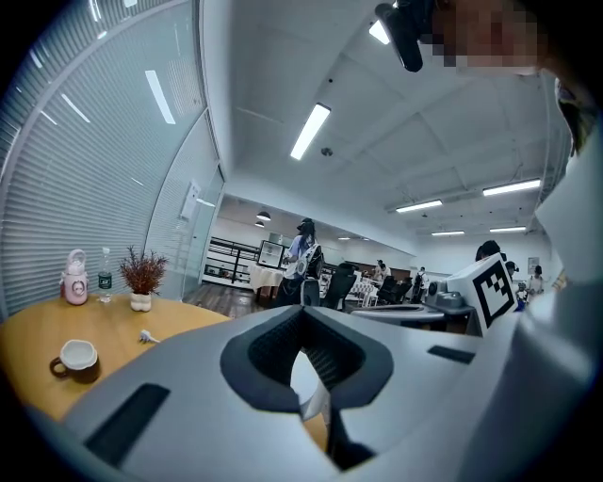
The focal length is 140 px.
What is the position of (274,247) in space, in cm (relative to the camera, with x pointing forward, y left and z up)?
(269.4, 51.4, -15.8)

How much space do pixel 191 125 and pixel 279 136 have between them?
2292mm

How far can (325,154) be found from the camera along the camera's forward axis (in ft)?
6.950

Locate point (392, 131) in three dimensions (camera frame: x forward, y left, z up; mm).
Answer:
(2076, -1753, 2081)

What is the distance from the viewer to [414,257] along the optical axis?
202.78 inches

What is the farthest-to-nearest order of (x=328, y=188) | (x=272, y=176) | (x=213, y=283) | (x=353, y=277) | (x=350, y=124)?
(x=328, y=188) → (x=272, y=176) → (x=213, y=283) → (x=350, y=124) → (x=353, y=277)

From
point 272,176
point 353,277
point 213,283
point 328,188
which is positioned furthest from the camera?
point 328,188

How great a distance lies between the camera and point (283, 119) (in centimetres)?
231.6

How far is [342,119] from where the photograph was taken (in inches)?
84.72

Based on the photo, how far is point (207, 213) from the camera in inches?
91.72

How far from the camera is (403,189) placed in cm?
365.2

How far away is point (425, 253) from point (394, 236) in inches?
66.78

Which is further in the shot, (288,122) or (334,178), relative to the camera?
(334,178)

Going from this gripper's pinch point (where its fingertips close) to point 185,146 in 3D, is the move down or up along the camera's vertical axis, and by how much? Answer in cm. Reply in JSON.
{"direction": "up", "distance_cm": 92.7}

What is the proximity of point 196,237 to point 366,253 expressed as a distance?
5.322m

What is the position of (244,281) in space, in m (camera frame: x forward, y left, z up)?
(3.476, 1.481, -1.124)

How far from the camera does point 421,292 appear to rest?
4609 millimetres

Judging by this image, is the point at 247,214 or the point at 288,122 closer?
the point at 288,122

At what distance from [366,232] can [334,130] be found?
127.35 inches

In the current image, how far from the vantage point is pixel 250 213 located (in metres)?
5.014

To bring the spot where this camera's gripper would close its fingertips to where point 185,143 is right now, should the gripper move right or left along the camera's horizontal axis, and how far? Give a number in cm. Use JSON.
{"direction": "left", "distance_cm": 108.6}

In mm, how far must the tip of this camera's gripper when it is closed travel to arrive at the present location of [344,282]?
1714

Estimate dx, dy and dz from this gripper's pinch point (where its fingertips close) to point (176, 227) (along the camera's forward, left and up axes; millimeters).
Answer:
(1210, 1434, 186)

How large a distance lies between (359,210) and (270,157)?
313.5 centimetres

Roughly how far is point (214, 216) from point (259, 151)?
204.8 centimetres

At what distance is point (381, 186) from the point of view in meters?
3.899

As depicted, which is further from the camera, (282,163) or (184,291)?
(282,163)
